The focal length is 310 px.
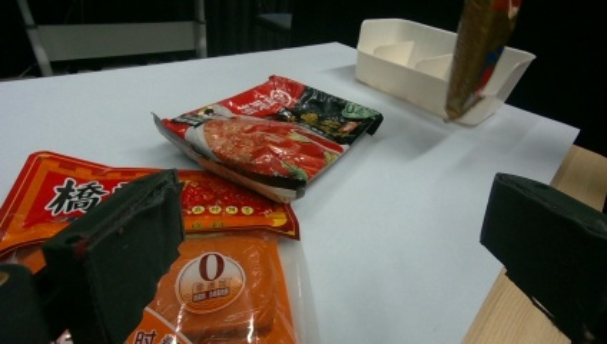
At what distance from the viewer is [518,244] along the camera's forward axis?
0.251 feet

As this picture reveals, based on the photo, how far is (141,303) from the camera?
2.73 inches

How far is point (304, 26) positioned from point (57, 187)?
59.15 inches

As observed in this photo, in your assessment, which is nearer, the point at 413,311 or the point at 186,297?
the point at 186,297

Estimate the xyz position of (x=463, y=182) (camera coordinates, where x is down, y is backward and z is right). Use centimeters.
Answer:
(1.0, -31.6, 16.3)

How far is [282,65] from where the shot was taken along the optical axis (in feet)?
1.79

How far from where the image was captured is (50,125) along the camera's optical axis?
297 mm

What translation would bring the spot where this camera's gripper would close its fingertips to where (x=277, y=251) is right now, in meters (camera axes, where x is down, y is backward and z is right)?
(0.044, -0.090, -0.027)

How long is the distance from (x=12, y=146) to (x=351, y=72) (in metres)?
0.48

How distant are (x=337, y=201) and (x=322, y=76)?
318mm

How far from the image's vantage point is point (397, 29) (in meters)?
0.55

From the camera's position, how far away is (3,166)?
0.24 metres

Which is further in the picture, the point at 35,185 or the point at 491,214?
the point at 35,185

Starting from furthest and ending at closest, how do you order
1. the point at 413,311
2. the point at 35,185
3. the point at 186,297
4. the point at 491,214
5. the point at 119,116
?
the point at 119,116
the point at 35,185
the point at 413,311
the point at 186,297
the point at 491,214

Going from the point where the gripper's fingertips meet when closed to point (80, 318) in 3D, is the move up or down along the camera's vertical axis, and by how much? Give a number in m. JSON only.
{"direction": "down", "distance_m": 0.019}

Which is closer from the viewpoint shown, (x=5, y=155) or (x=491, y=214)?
(x=491, y=214)

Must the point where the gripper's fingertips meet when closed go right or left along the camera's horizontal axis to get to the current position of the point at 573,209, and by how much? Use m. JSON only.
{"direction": "right", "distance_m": 0.049}

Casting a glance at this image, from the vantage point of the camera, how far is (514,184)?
7.9 centimetres

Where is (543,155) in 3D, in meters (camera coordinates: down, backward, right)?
(-0.022, -0.396, 0.307)

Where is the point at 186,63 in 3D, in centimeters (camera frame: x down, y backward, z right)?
(-17.1, -48.9, -18.5)

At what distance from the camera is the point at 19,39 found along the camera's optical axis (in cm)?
150.7

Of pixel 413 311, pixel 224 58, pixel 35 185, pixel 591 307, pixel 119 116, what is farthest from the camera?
pixel 224 58

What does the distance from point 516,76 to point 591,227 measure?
456mm

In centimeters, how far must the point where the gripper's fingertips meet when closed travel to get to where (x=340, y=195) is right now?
15.9

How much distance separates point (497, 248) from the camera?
8.4 cm

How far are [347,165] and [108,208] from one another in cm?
26.2

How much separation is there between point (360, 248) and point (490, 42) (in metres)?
0.22
